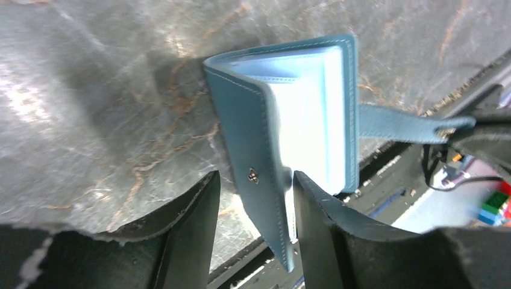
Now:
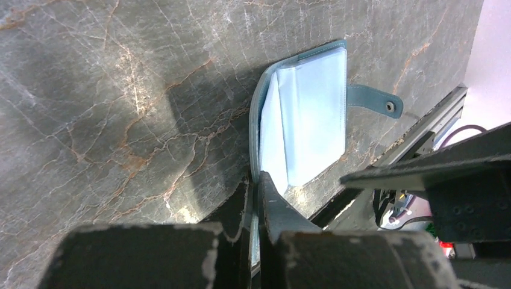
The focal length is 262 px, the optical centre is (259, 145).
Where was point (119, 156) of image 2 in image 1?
[169, 98]
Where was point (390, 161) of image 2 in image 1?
[443, 117]
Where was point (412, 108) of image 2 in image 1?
[471, 56]
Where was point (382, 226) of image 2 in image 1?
[434, 186]
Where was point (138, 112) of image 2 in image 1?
[181, 58]
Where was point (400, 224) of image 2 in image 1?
[454, 186]
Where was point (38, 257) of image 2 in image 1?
[115, 180]
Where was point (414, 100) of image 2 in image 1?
[475, 47]
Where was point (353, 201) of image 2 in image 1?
[398, 157]
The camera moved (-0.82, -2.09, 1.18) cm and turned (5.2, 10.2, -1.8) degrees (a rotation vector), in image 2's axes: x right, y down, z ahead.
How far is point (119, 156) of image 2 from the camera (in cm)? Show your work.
Match in image 1: (169, 98)
Lens distortion: small
Without the rotation = (169, 98) rotated by (-5.2, -10.2, 1.8) degrees = (116, 116)
Parallax in y = 116 - 156 = -40 px
Pixels from centre = 116 - 145 = -29 px
Depth = (focal length · move down - pixels from centre · move ahead) / parallax = (262 · (-2.09) - (-29) · 1.18) / (-40) = (-547.58 - (-34.22)) / (-40) = -513.36 / (-40) = 12.8 cm
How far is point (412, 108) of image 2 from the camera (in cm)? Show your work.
Match in image 1: (471, 56)
Lens distortion: small
Without the rotation = (471, 56) rotated by (-5.2, -10.2, 1.8) degrees = (401, 95)
Parallax in y = 95 - 108 = -13 px
Pixels from centre = 95 - 145 = -50 px
Depth = (focal length · move down - pixels from centre · move ahead) / parallax = (262 · (-2.09) - (-50) · 1.18) / (-13) = (-547.58 - (-59)) / (-13) = -488.58 / (-13) = 37.6 cm
